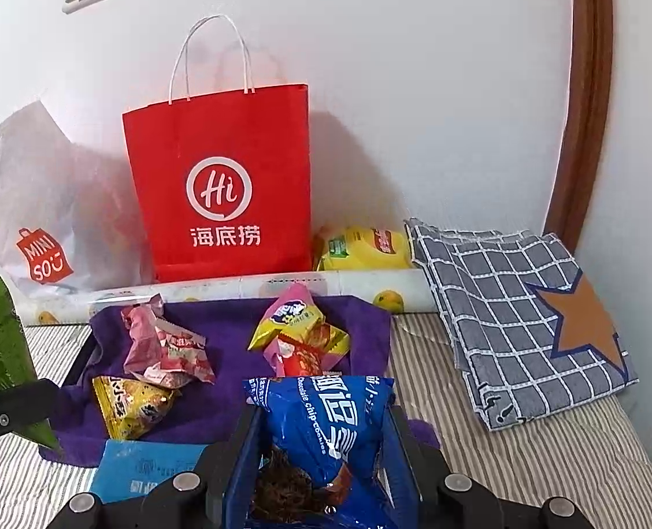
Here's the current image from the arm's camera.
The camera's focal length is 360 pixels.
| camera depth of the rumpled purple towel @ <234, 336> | 0.404 m |
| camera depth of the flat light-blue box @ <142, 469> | 0.197 m |
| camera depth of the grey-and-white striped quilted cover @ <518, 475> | 0.249 m |
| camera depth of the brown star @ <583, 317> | 0.388 m |
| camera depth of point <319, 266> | 0.489 m |
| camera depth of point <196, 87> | 0.459 m |
